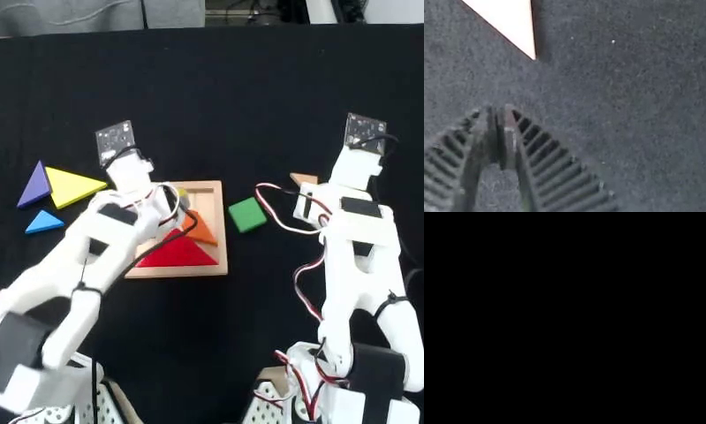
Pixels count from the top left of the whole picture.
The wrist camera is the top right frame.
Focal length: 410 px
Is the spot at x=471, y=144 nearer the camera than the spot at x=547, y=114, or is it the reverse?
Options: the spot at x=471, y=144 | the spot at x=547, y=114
the spot at x=471, y=144
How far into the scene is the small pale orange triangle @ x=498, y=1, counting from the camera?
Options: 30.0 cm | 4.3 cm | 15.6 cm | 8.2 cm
15.6 cm
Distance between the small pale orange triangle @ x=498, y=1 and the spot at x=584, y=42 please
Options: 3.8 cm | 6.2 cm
3.8 cm
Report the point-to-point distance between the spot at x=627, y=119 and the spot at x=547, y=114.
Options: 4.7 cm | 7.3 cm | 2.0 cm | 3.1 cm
3.1 cm
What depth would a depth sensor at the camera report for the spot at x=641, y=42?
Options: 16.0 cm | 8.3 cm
16.0 cm
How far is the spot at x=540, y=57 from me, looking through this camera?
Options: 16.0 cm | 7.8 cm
16.0 cm
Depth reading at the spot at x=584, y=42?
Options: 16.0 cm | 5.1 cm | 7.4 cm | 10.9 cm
16.0 cm
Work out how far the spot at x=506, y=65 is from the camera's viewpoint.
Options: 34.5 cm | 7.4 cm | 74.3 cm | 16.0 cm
16.0 cm
